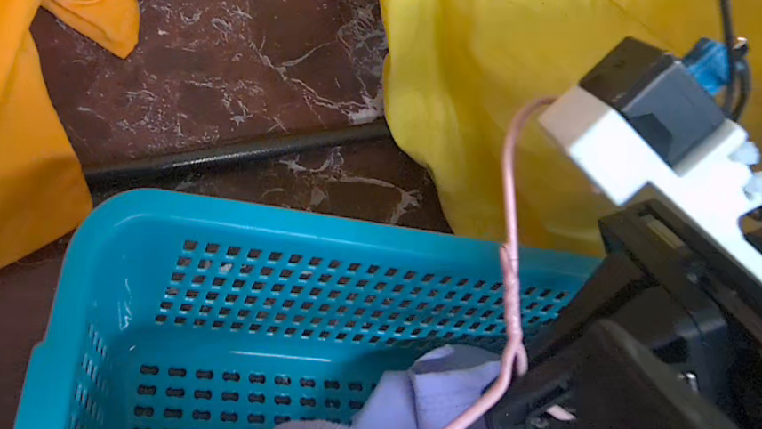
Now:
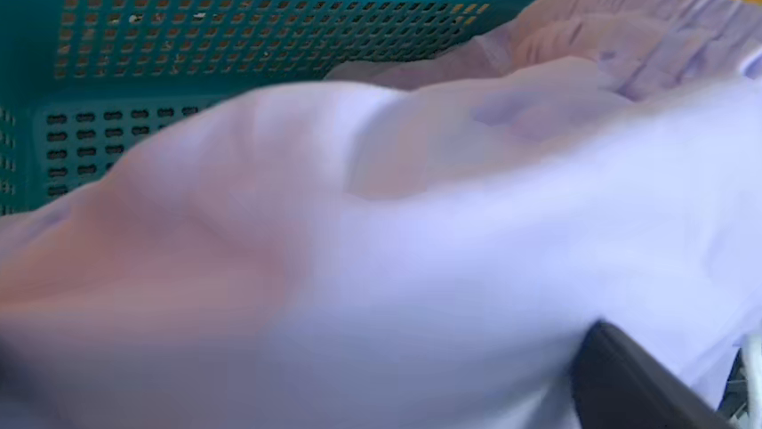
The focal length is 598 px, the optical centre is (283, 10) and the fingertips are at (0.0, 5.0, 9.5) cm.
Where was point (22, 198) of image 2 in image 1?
out of view
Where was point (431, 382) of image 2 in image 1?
out of view
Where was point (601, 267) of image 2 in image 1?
out of view
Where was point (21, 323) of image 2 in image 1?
out of view
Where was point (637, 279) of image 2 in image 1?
out of view
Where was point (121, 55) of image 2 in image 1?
[223, 307]
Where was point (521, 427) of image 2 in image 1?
out of view
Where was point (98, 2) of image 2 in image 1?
[213, 250]
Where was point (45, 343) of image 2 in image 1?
out of view
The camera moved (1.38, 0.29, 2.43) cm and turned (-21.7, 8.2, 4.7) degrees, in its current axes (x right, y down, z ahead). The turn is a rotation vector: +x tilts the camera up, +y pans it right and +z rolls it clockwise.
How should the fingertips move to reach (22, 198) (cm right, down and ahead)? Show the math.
Match in image 1: out of view, so can't triangulate
Depth by eye ≈ 30.9 cm
Right of the camera ≈ -13.5 cm
Down from the camera ≈ 9.1 cm
Offset = (right, down, depth) − fingertips = (-13.5, 9.1, 30.9) − (0.0, 5.0, 9.5) = (-13.5, 4.1, 21.4) cm
Between the fingers? no
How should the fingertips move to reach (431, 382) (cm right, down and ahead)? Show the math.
Match in image 1: out of view, so can't triangulate
Depth by eye ≈ 8.7 cm
Right of the camera ≈ 2.2 cm
Down from the camera ≈ 5.1 cm
Offset = (right, down, depth) − fingertips = (2.2, 5.1, 8.7) − (0.0, 5.0, 9.5) = (2.2, 0.1, -0.8) cm
Between the fingers? maybe
